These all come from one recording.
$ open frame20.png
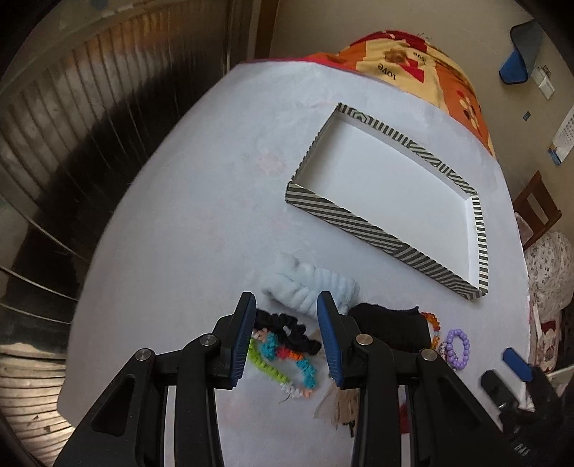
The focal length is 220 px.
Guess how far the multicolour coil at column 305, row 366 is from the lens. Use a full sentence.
Relative to the camera, the multicolour coil at column 305, row 366 sits at a depth of 183 mm.
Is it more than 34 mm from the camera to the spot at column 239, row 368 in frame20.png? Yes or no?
yes
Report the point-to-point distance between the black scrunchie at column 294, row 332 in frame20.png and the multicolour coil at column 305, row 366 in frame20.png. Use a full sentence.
As the crow flies, the black scrunchie at column 294, row 332 in frame20.png to the multicolour coil at column 305, row 366 in frame20.png is 49 mm.
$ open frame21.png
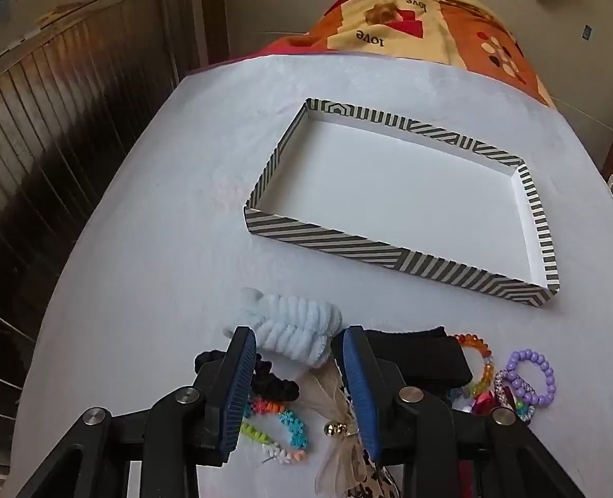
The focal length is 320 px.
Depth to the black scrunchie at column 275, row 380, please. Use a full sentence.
Judging by eye, the black scrunchie at column 275, row 380 is 203 mm from the camera.
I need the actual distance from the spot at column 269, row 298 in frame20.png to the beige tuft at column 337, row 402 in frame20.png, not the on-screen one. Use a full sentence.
Taking depth into account, the spot at column 269, row 298 in frame20.png and the beige tuft at column 337, row 402 in frame20.png are 126 mm apart.
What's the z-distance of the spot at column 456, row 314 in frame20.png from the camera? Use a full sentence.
Along the camera's viewing axis, the spot at column 456, row 314 in frame20.png is 240 mm out.
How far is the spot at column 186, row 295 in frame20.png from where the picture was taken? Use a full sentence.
The spot at column 186, row 295 in frame20.png has a depth from the camera of 195 mm.
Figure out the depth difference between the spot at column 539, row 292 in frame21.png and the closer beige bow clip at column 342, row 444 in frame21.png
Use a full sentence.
Depth-wise, the spot at column 539, row 292 in frame21.png exceeds the beige bow clip at column 342, row 444 in frame21.png by 59 mm.
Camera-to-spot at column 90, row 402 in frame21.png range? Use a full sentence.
Looking through the camera, the spot at column 90, row 402 in frame21.png is about 199 mm away.
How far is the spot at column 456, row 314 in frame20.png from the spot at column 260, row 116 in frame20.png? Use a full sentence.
Between the spot at column 456, row 314 in frame20.png and the spot at column 260, row 116 in frame20.png, the distance is 434 mm.
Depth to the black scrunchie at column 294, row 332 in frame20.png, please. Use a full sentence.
Relative to the camera, the black scrunchie at column 294, row 332 in frame20.png sits at a depth of 167 mm.
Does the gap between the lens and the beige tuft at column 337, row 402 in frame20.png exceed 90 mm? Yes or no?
yes
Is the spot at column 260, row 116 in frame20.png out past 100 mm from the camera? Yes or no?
yes
